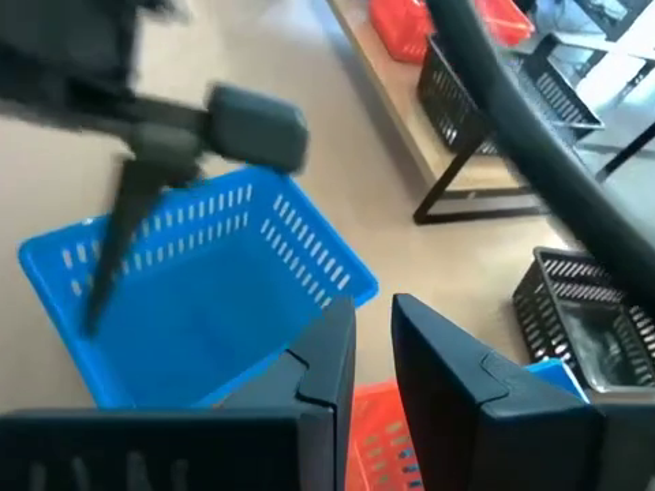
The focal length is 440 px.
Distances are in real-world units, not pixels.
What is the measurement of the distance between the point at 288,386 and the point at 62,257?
206 millimetres

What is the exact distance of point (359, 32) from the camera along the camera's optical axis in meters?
0.456

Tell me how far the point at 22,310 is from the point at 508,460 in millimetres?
273

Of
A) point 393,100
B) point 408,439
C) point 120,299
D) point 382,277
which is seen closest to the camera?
point 408,439

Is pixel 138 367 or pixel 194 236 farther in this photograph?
pixel 194 236

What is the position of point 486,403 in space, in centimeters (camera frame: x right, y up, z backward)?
(2.2, -2.1, -5.9)

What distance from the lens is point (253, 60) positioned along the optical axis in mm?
452

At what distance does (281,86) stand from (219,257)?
0.704 ft

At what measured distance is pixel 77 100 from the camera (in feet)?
0.508

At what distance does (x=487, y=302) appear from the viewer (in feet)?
1.156

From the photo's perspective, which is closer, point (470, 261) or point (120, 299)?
point (120, 299)

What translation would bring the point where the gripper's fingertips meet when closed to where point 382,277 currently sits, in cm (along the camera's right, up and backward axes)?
(2.7, -0.5, -22.7)

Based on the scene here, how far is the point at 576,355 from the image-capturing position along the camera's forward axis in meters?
0.283

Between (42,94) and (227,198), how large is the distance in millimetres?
142

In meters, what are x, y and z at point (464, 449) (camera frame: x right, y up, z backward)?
(0.020, -0.030, -0.065)

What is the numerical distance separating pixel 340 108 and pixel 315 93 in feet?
0.097

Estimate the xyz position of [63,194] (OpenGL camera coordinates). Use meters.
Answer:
(-0.174, 0.034, -0.298)

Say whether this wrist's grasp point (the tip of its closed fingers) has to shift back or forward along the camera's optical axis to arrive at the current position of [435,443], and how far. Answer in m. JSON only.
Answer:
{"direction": "back", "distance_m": 0.032}

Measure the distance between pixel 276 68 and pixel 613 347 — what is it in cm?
41.2

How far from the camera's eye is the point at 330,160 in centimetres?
39.7

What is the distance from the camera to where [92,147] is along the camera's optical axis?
32.7cm

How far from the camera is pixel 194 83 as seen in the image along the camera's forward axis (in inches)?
15.89

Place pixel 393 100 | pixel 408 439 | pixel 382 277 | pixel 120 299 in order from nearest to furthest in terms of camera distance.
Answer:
pixel 408 439, pixel 120 299, pixel 382 277, pixel 393 100

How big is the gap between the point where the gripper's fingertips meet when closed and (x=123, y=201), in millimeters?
108

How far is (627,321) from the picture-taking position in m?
0.388

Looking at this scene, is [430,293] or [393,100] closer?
[430,293]

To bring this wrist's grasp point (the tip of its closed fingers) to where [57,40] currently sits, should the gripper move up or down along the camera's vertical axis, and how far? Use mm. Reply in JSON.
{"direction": "up", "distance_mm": 68}
